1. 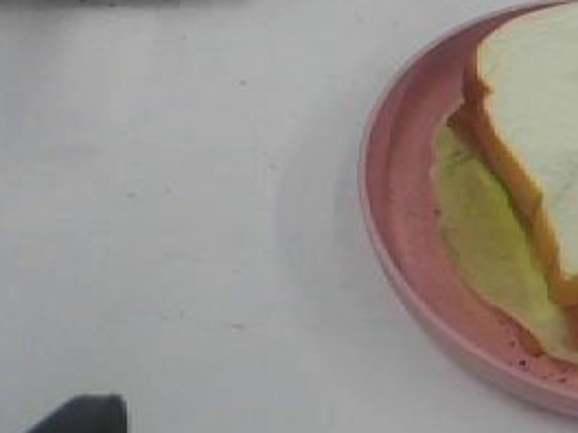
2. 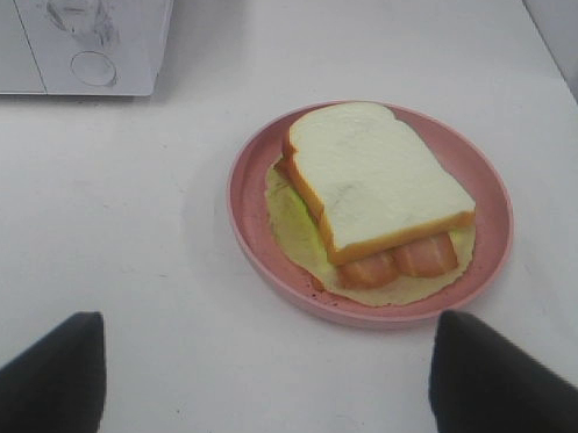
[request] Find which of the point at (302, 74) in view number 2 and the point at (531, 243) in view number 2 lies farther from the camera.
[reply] The point at (302, 74) in view number 2.
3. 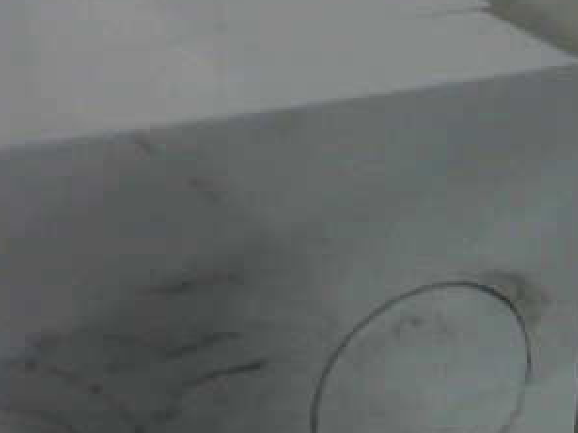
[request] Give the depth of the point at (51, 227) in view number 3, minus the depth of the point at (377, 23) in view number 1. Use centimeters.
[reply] -41.3 centimetres.
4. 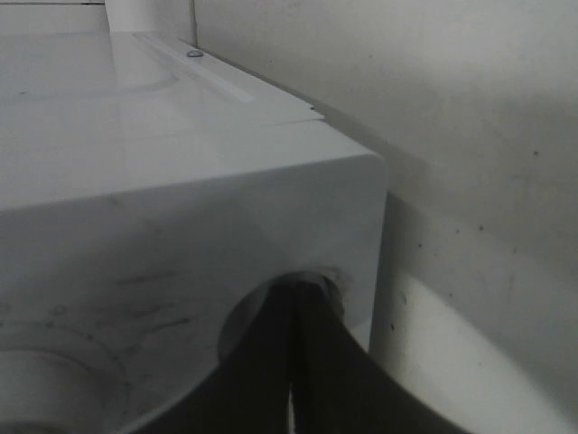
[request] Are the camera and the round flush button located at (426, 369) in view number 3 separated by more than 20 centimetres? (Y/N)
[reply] N.
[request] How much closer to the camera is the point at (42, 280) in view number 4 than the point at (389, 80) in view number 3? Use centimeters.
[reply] 4.3 centimetres.
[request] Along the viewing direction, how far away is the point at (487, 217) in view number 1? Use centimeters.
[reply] Roughly 42.0 centimetres.
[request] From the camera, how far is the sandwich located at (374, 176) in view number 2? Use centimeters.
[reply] Roughly 41.7 centimetres.
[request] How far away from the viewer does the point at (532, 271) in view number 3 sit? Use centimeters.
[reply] Roughly 14.3 centimetres.
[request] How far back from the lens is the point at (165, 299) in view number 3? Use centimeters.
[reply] Roughly 12.2 centimetres.
